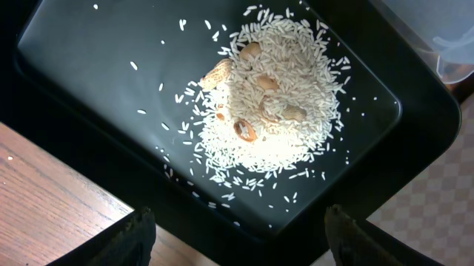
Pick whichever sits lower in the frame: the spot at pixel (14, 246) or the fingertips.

the spot at pixel (14, 246)

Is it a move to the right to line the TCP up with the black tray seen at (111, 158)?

no

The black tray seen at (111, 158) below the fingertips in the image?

no

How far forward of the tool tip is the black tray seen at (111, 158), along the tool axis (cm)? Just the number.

7.8

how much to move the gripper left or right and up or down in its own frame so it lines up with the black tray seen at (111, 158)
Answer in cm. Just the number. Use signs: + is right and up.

-9.3, -2.2

